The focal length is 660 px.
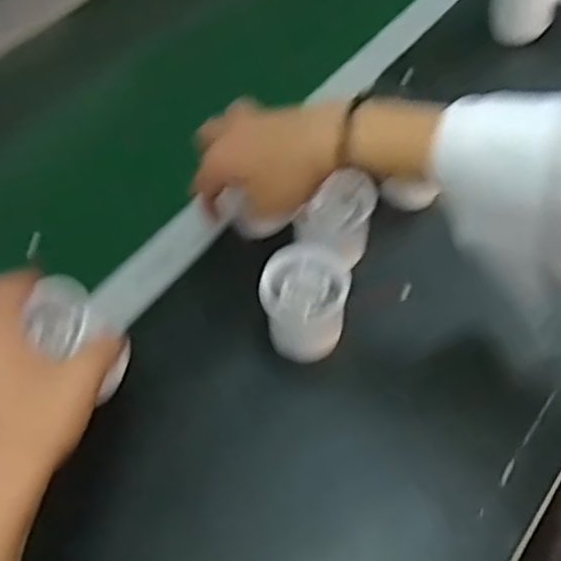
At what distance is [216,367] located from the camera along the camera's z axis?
487 millimetres

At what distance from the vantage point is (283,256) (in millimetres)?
445

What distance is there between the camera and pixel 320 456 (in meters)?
0.501

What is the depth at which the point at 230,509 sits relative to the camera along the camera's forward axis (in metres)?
0.478

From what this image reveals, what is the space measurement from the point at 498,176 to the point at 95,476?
1.035ft

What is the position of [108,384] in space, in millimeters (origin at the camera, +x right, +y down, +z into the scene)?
(-104, 64, 399)

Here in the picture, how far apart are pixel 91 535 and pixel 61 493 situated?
37mm

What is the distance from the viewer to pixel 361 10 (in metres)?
1.461

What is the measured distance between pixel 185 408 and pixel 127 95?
0.659 m

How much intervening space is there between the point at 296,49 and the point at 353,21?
0.136 m

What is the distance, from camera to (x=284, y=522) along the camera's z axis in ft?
1.601

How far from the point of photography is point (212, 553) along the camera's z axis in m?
0.467

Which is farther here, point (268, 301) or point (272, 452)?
point (272, 452)

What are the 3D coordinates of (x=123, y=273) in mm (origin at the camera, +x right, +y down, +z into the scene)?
(-118, -3, 507)

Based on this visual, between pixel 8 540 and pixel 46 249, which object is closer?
pixel 8 540

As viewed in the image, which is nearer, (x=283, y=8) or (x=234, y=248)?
(x=234, y=248)

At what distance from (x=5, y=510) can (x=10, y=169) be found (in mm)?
663

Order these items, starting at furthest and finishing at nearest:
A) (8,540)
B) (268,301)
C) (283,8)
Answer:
(283,8) > (268,301) > (8,540)

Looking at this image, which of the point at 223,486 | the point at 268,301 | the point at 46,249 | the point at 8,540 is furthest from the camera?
the point at 46,249

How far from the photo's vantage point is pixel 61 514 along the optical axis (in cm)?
41.8

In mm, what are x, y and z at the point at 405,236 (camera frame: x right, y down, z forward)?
(93, -31, 486)

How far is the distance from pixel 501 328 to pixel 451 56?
0.326 m

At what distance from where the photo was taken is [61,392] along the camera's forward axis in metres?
0.337
